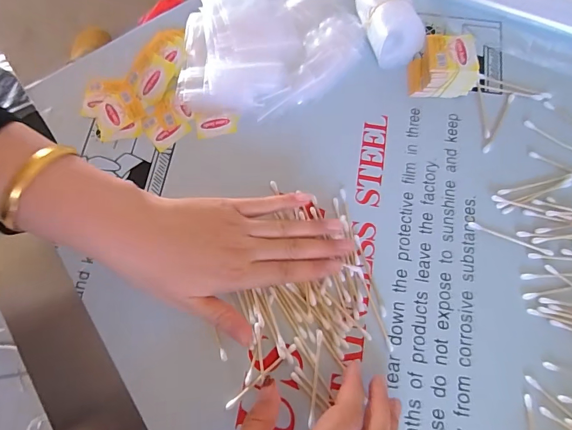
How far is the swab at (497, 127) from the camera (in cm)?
36.4
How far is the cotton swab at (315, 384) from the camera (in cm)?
29.9
